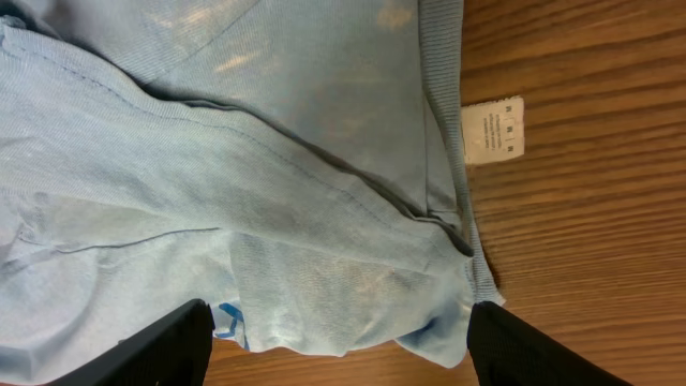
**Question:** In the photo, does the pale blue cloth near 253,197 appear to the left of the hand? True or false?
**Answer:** True

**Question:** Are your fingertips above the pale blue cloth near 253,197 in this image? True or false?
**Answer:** False.

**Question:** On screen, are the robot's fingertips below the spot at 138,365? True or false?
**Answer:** False.

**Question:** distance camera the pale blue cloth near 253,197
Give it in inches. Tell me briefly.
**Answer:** Maybe 6.5 inches.

